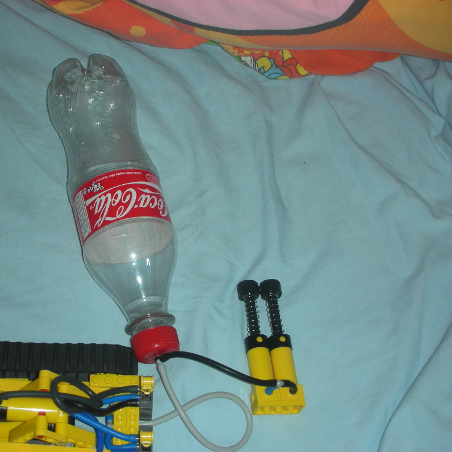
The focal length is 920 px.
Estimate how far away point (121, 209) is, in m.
0.61
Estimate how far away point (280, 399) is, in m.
0.60
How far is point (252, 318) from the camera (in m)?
0.63
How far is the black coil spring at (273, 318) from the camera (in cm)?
64.1
